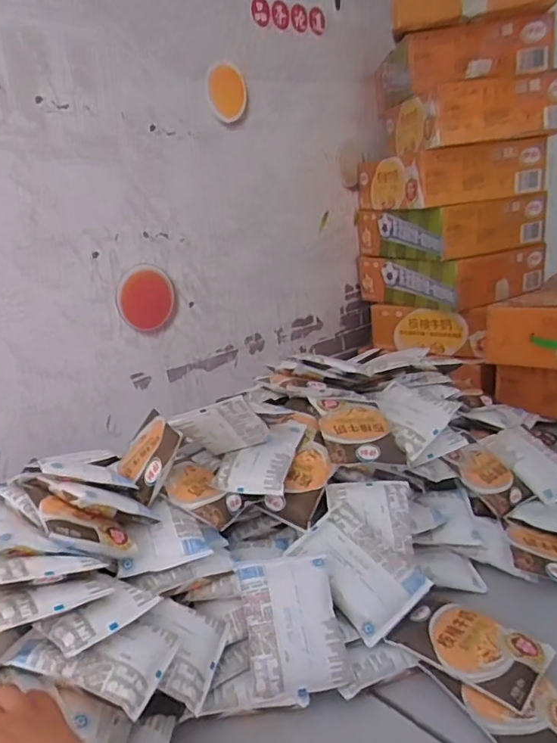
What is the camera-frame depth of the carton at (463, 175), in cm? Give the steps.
Opposite edges: (357, 188), (546, 164)
Physical size across the view ≈ 42.8 cm
Apparent size = sqrt((546 - 357)^2 + (188 - 164)^2) = 191 px
Focal length ≈ 560 px
Distance from the camera = focal length * physical size / apparent size = 560 * 42.8 / 191 = 125.5 cm
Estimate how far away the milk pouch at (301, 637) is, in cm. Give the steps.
Opposite edges: (283, 557), (307, 693)
Physical size across the view ≈ 13.9 cm
Apparent size = sqrt((307 - 283)^2 + (693 - 557)^2) = 138 px
Distance from the camera = focal length * physical size / apparent size = 560 * 13.9 / 138 = 56.4 cm
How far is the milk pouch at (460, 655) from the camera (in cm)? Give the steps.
Opposite edges: (408, 615), (538, 683)
Physical size across the view ≈ 14.6 cm
Apparent size = sqrt((538 - 408)^2 + (683 - 615)^2) = 147 px
Distance from the camera = focal length * physical size / apparent size = 560 * 14.6 / 147 = 55.6 cm
